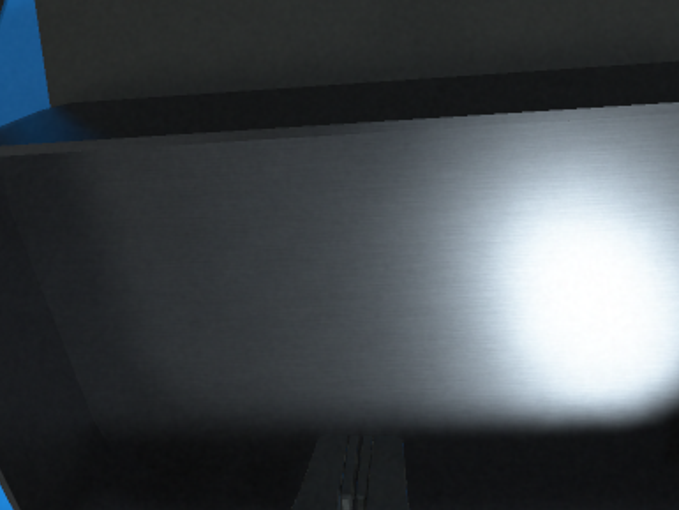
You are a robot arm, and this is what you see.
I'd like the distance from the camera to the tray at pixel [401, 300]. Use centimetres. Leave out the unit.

21.5

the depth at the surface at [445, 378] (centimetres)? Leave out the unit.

22.8

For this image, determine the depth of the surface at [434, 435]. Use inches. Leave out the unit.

9.5

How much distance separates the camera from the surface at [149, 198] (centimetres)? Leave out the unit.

21.0

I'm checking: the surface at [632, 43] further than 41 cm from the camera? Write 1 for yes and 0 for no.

0

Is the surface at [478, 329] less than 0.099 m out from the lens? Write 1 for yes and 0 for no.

0

